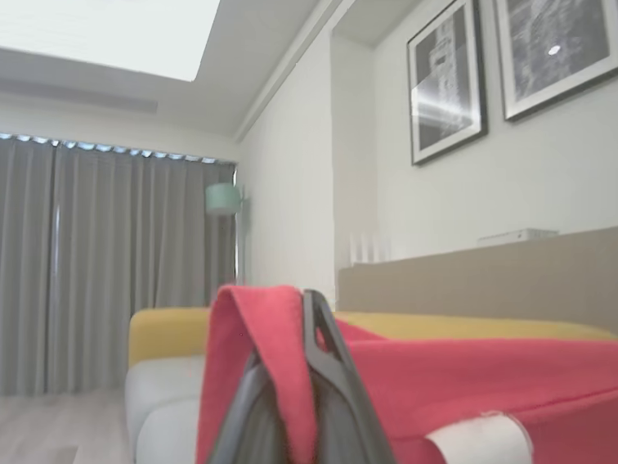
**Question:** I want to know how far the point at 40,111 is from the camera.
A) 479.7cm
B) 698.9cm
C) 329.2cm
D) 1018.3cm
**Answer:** C

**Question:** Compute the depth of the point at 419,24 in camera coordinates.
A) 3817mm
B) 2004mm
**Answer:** B

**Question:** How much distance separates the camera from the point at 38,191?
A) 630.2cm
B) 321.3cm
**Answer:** B

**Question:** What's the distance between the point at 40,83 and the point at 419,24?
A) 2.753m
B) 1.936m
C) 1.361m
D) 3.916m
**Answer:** A

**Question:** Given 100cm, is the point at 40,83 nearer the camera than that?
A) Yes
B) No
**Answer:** B

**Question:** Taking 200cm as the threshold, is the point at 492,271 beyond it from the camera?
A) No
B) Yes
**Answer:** A

